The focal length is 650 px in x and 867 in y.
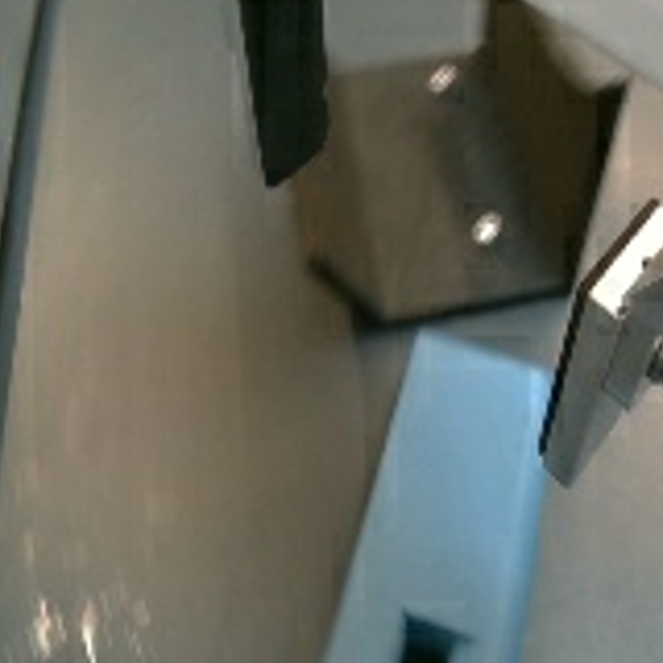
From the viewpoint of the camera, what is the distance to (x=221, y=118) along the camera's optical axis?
1.040 ft

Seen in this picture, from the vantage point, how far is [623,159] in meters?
0.29

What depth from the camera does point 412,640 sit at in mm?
181

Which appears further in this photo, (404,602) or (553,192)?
(553,192)

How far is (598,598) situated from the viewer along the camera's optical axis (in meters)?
0.19

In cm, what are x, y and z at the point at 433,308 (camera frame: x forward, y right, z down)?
(24.7, 3.9, -0.6)

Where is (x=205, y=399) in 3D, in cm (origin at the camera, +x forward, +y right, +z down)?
(24.0, -4.6, 1.9)

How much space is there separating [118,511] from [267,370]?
0.06 metres

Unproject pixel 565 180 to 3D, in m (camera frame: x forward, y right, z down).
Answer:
(0.237, 0.087, -0.042)

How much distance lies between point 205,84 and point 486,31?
137 millimetres

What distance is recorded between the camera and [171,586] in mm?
206

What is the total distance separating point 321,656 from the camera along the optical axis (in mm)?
192

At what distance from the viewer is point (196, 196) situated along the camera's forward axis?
0.29 m

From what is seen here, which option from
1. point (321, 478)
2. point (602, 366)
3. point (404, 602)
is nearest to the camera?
point (602, 366)

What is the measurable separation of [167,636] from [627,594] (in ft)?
0.47

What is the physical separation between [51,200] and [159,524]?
13.6cm

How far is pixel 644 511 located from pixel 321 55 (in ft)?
0.49

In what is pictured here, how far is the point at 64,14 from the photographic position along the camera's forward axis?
364 millimetres

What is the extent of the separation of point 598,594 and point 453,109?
17.7 cm

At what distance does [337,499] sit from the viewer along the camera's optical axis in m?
0.22

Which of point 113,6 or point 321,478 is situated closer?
point 321,478

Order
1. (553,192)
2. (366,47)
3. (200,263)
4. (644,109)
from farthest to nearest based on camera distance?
(366,47) > (644,109) > (200,263) > (553,192)

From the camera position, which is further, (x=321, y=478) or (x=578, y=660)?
(x=321, y=478)
